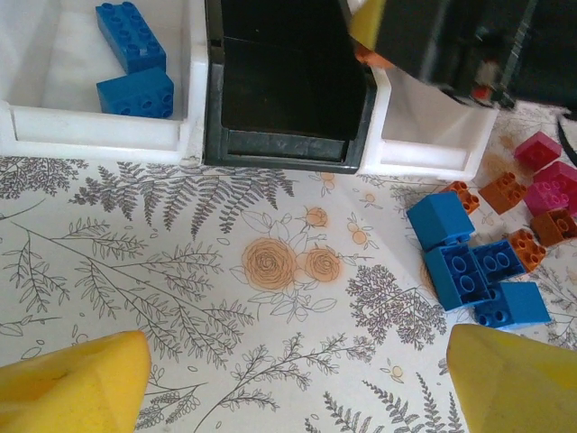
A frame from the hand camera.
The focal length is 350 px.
Is the white container at (57,54) located left of the jaws in this frame? Answer: Yes.
Is the black container at (291,101) further than 4.8 cm from the axis the gripper points along? Answer: No.
Is the brown-orange lego at (503,193) within reach for the gripper fingertips if they can only go 20 cm in a straight line? Answer: No.
In the photo, is the blue brick at (132,42) right or left of the brown-orange lego at (503,193)? Answer: left
quick one: in the image, would the brown-orange lego at (503,193) go down or up to get to the blue brick at (132,42)? Answer: up
Assess: does a 10 cm forward motion of the gripper leave the fingertips short of the white container at (57,54)? Answer: Yes.
In the image, to move the brown-orange lego at (503,193) to the white container at (57,54), is the direction down or up? Answer: up
Would the gripper's fingertips pass the blue brick at (132,42) on a forward move of 30 cm? Answer: Yes.
